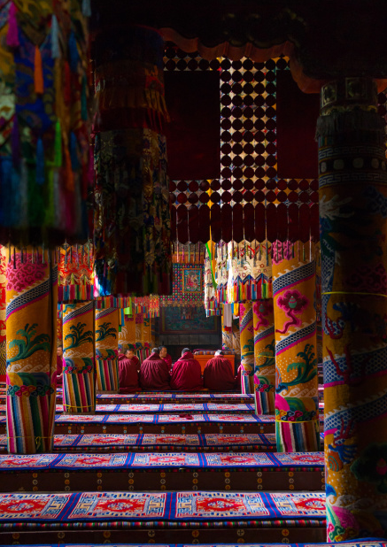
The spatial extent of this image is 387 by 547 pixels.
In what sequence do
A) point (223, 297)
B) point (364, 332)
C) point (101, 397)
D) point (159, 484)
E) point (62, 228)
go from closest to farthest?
1. point (62, 228)
2. point (364, 332)
3. point (159, 484)
4. point (223, 297)
5. point (101, 397)

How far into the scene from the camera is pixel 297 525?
146 inches

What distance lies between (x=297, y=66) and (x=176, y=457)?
4.00 meters

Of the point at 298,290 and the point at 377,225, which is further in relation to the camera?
the point at 298,290

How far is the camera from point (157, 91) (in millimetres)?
2743

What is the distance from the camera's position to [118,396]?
10.8 m

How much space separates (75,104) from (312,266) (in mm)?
4798

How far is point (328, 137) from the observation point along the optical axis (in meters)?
2.92

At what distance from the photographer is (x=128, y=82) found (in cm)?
267

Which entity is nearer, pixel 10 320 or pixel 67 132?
pixel 67 132

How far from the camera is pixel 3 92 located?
44.9 inches

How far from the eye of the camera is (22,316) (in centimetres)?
581

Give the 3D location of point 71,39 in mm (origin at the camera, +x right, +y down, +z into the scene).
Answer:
(-267, -512, 1274)

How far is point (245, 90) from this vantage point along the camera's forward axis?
3.28m

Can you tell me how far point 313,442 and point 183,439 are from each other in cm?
159

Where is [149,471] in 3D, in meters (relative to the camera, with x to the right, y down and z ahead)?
(-0.38, 1.72, 5.01)

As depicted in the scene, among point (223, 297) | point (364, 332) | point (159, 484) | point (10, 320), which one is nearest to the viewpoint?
point (364, 332)

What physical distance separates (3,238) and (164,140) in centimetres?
157

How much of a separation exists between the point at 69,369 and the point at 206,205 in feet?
18.8

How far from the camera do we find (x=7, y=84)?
1142 mm

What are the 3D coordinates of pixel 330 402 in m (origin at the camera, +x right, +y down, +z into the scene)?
(0.69, 0.64, 2.91)

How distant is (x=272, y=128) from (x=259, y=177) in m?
0.29

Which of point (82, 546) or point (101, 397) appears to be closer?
point (82, 546)
